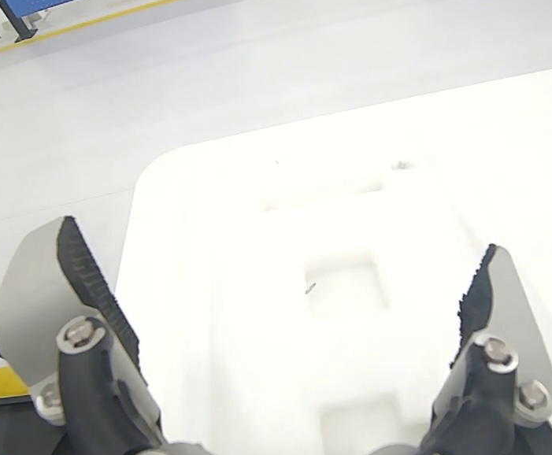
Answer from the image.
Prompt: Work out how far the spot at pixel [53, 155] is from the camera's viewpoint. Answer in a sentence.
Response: The depth is 166.3 centimeters.

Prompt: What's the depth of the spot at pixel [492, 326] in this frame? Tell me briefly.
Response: About 8.7 centimeters from the camera.

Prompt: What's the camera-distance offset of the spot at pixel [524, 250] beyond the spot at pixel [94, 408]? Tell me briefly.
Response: Close to 18.3 centimeters.

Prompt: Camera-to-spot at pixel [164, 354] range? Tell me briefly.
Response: Maybe 24.5 centimeters.

